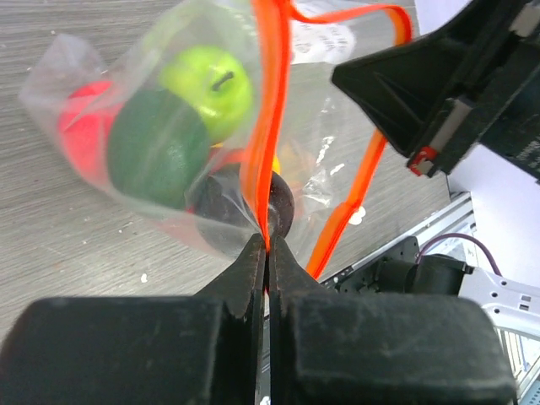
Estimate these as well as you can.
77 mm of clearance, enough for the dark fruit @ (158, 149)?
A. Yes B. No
B
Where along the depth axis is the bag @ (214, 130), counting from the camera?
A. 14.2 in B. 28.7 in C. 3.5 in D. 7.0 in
A
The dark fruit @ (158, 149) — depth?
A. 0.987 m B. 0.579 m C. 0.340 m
C
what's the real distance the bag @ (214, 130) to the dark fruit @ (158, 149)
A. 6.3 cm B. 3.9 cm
A
